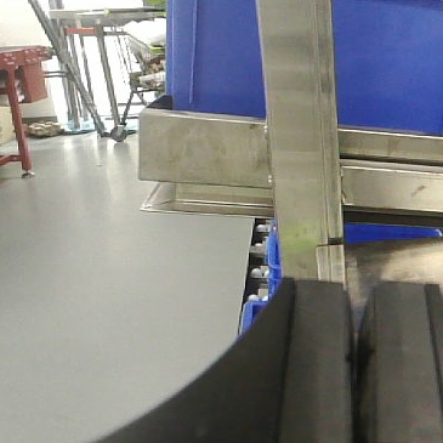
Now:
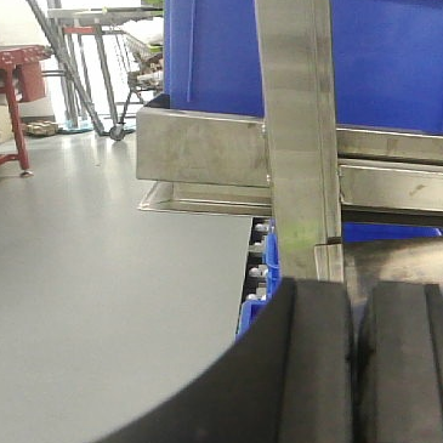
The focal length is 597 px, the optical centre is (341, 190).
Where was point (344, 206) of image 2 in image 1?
[345, 207]
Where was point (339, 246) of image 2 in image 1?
[340, 247]
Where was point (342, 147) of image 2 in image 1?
[344, 148]
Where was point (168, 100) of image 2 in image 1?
[170, 101]
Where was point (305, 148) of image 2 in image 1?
[306, 149]
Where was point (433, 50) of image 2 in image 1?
[435, 51]
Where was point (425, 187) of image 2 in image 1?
[426, 188]
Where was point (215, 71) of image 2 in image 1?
[217, 71]
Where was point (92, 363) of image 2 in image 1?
[94, 363]
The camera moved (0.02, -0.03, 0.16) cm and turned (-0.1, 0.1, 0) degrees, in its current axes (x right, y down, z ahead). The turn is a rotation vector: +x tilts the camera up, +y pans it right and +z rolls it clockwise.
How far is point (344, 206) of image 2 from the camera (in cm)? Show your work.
Same point in image 1: (345, 207)
Lens distortion: small
Without the rotation = (345, 207) rotated by (0.1, -0.1, 0) degrees = (344, 206)
Disparity in x = 344 - 344 = 0 px, too small to triangulate
Depth by eye ≈ 59.4 cm
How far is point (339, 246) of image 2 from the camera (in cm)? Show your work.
Same point in image 1: (340, 247)
Lens distortion: small
Without the rotation = (340, 247) rotated by (0.1, -0.1, 0) degrees = (339, 246)
Disparity in x = 339 - 339 = 0 px, too small to triangulate
Depth by eye ≈ 53.6 cm
